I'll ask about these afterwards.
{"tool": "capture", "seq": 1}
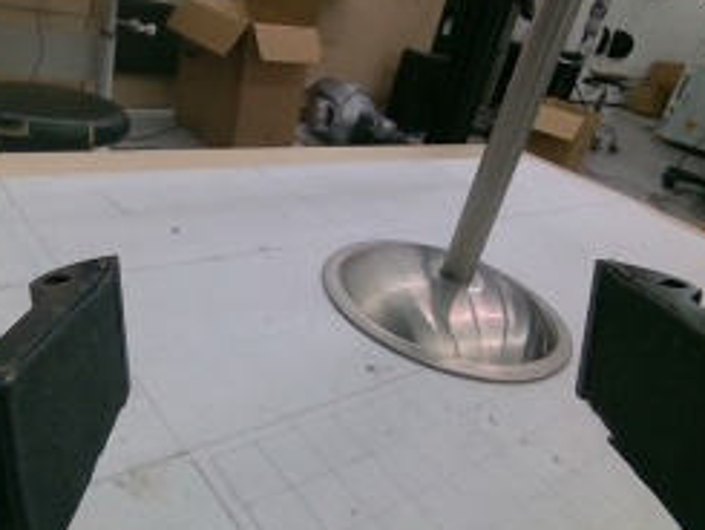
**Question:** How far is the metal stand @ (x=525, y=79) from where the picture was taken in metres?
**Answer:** 0.31

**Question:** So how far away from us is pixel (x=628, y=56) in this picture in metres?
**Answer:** 3.70

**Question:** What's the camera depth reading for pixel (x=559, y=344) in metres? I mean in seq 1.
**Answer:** 0.36

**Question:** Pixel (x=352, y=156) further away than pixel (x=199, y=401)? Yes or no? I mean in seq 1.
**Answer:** yes

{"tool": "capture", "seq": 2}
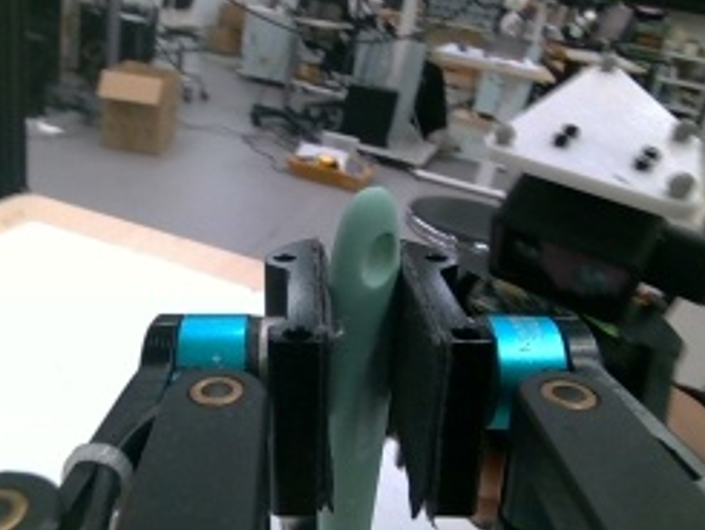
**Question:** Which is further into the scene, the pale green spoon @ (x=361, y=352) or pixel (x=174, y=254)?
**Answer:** pixel (x=174, y=254)

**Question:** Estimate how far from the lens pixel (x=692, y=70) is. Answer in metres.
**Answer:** 4.59

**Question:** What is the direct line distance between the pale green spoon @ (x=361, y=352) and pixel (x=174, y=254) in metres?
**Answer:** 0.55

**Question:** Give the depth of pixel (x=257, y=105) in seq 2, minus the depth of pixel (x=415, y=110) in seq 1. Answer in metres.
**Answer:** 0.70

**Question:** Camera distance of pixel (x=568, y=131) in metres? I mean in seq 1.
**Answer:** 2.79

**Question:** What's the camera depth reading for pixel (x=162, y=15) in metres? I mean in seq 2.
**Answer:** 3.61

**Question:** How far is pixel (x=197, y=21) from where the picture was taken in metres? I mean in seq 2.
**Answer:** 3.99

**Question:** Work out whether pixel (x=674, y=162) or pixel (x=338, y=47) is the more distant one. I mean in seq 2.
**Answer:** pixel (x=338, y=47)

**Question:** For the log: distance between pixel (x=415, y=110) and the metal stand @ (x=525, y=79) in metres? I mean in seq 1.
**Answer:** 2.74

